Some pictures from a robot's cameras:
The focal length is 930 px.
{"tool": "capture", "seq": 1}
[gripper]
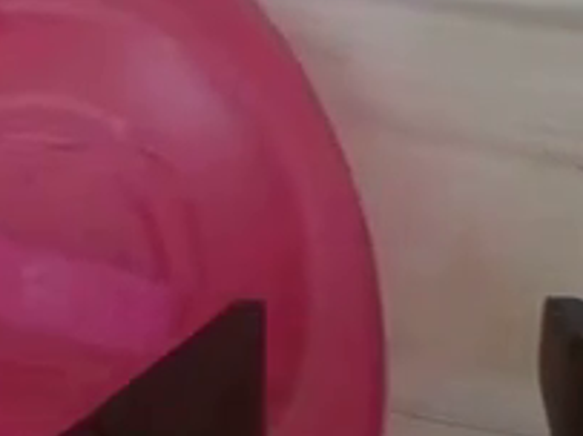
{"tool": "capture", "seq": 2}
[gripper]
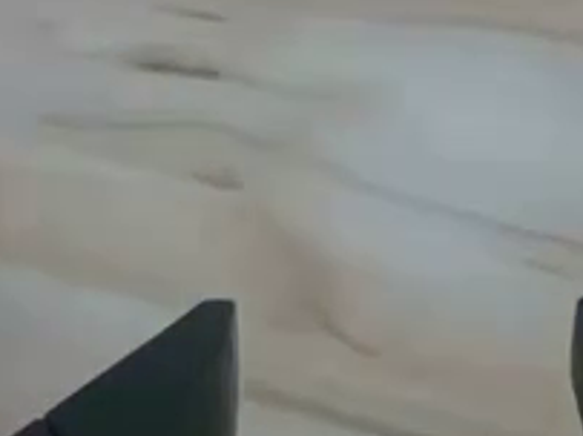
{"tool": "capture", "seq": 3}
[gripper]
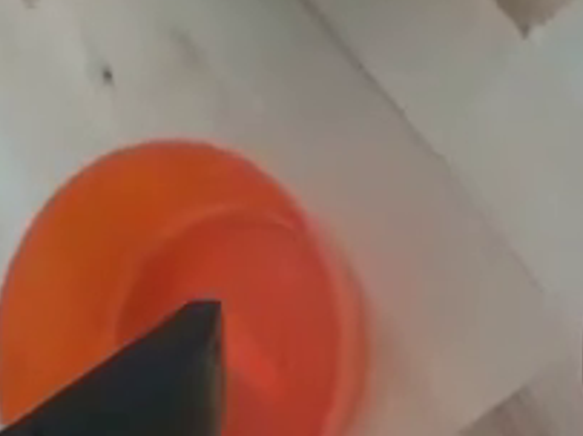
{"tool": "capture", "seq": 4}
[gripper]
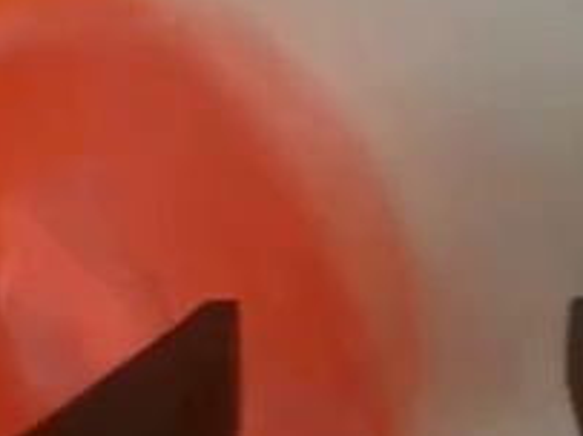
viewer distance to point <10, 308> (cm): 14.3
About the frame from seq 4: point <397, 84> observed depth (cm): 11.6
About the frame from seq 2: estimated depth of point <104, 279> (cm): 32.0
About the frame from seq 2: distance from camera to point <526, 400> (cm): 27.7
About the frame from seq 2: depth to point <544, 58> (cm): 29.1
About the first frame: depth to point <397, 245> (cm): 13.8
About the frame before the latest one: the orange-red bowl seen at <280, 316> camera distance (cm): 29.7
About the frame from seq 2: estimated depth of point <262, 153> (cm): 31.2
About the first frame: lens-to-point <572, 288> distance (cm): 13.3
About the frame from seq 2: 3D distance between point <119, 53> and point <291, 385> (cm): 13.3
